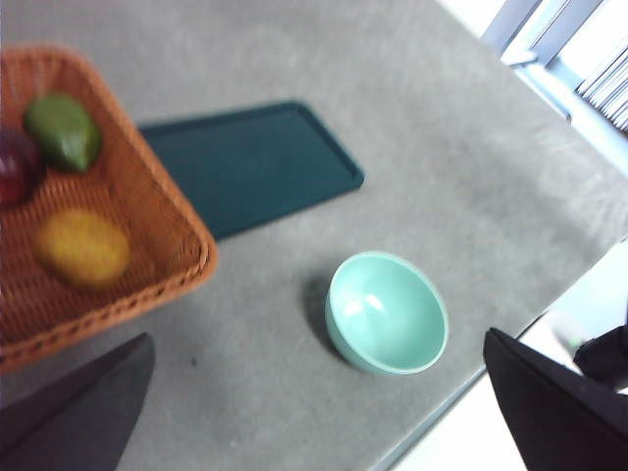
<question>Should a planner that only sees the right half of the picture be able to grasp the basket at (x=167, y=235)?</question>
<answer>No.</answer>
<question>If the image is covered over from the top downward, is the golden fruit hidden before the green fruit at (x=62, y=131)?</question>
<answer>No.</answer>
